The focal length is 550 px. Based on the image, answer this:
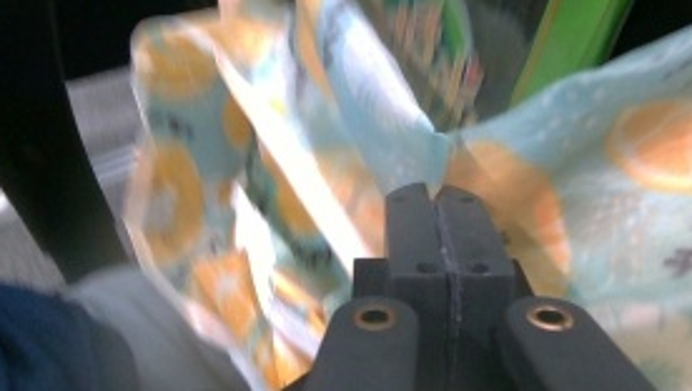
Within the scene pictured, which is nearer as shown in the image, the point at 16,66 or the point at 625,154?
the point at 625,154

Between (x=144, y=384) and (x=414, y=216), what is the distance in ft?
0.755

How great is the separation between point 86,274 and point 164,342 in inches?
9.53

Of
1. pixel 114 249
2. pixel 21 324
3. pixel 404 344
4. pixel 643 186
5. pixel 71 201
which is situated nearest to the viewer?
pixel 404 344

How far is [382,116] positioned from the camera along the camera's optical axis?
12.5cm

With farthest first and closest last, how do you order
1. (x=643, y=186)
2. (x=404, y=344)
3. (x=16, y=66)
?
(x=16, y=66)
(x=643, y=186)
(x=404, y=344)

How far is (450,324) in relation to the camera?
79 millimetres

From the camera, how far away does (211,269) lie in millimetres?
200

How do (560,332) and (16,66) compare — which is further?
(16,66)

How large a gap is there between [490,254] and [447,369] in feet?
0.061

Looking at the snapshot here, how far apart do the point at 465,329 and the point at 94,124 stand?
1.649 metres

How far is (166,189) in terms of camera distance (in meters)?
0.205

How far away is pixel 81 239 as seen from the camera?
1.539ft

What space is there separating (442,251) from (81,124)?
1.677 metres

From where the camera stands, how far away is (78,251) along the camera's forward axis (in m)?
0.477

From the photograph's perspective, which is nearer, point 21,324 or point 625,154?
point 625,154

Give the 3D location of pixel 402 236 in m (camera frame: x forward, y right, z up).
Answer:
(0.086, 0.009, -0.007)

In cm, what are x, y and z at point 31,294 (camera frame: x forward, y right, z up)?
(30.8, -17.1, -5.4)

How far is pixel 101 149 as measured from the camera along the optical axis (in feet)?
4.788

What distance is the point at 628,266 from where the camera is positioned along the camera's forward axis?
9.0 centimetres

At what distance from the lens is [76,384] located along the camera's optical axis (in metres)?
0.252

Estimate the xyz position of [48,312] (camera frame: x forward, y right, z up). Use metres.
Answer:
(0.292, -0.154, -0.061)

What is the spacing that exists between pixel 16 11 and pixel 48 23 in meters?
0.023
